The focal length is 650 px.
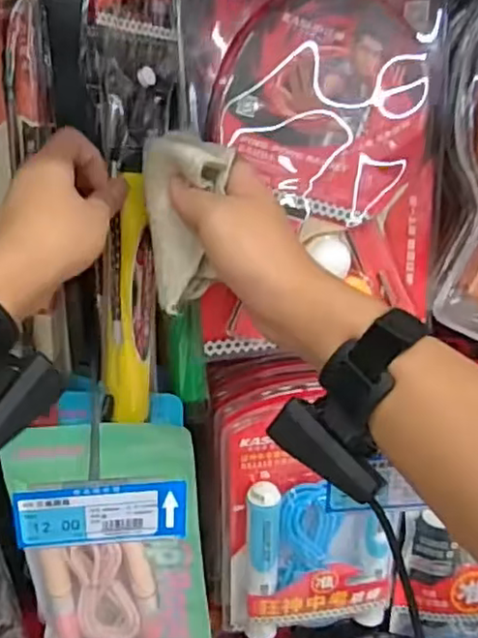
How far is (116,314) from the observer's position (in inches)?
18.75

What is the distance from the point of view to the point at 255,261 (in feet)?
1.18

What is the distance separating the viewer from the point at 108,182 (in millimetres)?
443

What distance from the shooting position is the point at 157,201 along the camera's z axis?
1.395 feet

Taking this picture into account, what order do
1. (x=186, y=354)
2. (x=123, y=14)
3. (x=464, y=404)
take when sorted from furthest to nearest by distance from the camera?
(x=186, y=354)
(x=123, y=14)
(x=464, y=404)

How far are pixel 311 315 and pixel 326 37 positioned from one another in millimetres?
228

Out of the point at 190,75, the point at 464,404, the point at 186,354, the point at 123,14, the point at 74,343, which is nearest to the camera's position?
the point at 464,404

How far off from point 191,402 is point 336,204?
20.8 cm

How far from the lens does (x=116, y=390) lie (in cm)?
50.0

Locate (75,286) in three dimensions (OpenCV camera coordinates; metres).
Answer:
(-0.155, -0.030, 0.602)

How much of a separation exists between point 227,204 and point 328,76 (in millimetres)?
165

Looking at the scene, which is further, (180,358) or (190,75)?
(180,358)

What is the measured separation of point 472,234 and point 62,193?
0.31 meters

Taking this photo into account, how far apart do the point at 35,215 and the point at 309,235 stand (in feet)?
0.69

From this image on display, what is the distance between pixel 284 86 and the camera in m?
0.47

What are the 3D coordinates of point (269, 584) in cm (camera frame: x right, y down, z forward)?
(2.7, 24.1, 57.1)

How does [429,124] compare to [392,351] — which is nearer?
[392,351]

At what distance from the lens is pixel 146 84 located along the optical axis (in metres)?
0.45

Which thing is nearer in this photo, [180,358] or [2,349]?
[2,349]

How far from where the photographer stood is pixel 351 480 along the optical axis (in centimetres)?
34.6

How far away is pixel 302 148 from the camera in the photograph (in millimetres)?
485

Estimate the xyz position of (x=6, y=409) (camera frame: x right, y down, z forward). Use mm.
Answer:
(-128, 50, 344)

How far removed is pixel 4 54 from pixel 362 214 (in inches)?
11.58
